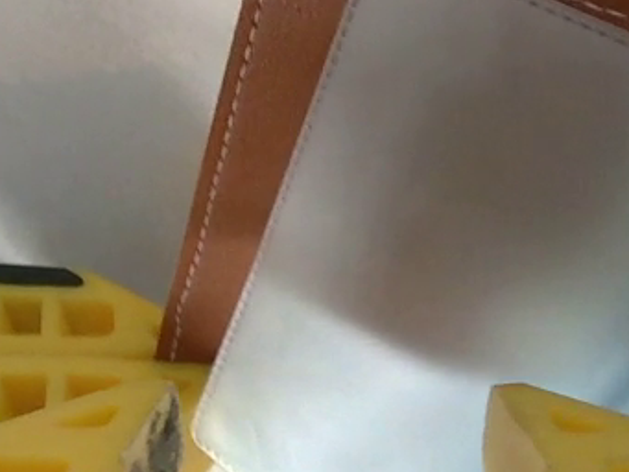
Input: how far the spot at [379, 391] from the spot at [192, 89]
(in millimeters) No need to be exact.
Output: 81 millimetres
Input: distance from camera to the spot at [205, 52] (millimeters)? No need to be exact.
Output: 153 millimetres
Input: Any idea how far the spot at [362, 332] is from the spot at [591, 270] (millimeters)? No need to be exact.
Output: 36 millimetres
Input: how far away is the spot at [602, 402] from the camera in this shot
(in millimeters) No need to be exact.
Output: 99 millimetres
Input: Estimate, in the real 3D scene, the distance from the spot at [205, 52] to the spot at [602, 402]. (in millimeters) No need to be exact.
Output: 103 millimetres
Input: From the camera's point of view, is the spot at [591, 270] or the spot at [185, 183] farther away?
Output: The spot at [185, 183]
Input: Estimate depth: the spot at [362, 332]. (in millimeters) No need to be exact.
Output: 112 millimetres
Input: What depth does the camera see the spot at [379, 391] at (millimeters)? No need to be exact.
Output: 114 millimetres
